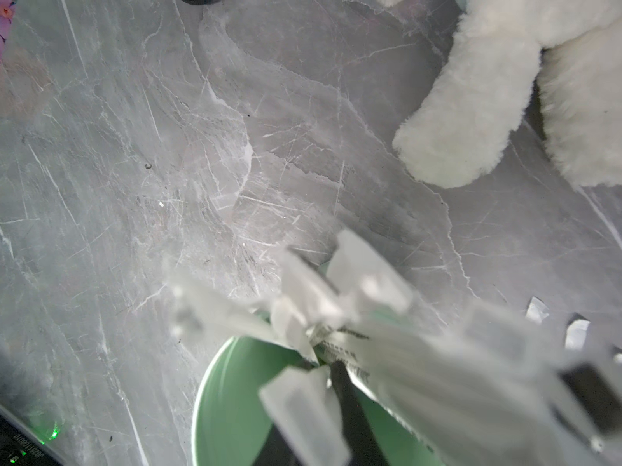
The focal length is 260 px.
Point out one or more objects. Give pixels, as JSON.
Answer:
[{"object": "storage container", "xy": [230, 395]}]

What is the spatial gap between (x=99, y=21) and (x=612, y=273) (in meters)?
0.56

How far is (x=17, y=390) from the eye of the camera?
1.094ft

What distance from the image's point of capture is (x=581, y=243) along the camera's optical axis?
0.683 ft

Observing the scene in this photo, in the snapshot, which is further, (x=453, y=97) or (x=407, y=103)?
(x=407, y=103)

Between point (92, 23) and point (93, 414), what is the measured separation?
427 millimetres

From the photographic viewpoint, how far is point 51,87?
31.9 centimetres

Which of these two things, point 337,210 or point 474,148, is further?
point 337,210

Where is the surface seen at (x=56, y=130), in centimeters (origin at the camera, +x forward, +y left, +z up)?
(31.8, 30.9, 11.6)

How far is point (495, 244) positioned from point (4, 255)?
558 millimetres

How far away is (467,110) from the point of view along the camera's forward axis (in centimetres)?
17.2

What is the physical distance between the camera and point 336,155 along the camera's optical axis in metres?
0.25

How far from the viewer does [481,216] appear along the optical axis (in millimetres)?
223

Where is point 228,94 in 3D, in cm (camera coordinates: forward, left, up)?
(27.0, 8.5, 13.5)

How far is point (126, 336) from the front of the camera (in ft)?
0.98

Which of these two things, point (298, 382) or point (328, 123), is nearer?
point (298, 382)

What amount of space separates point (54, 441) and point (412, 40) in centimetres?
56.8

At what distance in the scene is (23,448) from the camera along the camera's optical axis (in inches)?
12.68
